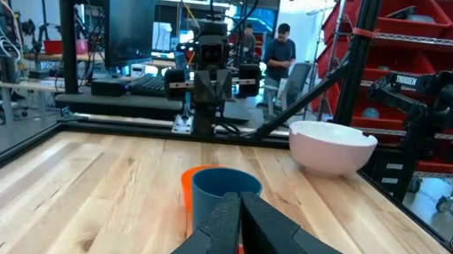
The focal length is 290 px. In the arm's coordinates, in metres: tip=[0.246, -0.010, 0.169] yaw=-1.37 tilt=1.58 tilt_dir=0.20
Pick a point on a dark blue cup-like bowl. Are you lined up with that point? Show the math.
Dark blue cup-like bowl: pixel (221, 180)
Spot straight below the gripper: below the picture
Offset right in the picture ≈ 0.006 m
Offset up in the picture ≈ 0.232 m
Picture right, in the arm's axes = (cos(yaw), sin(yaw)) = (cos(-1.37), sin(-1.37)) = (0.199, -0.980)
Picture up, in the arm's axes = (-sin(yaw), cos(yaw)) = (0.980, 0.199)
Move = offset right · picture right + offset up · picture up = 0.006 · (0.199, -0.980) + 0.232 · (0.980, 0.199) = (0.229, 0.040) m
Goal = tip + move = (0.246, -0.010) + (0.229, 0.040) = (0.475, 0.030) m
Distance to move = √(0.229² + 0.040²) = 0.232 m
Lined up (within 0.02 m)? 0.232 ≥ 0.02, so no
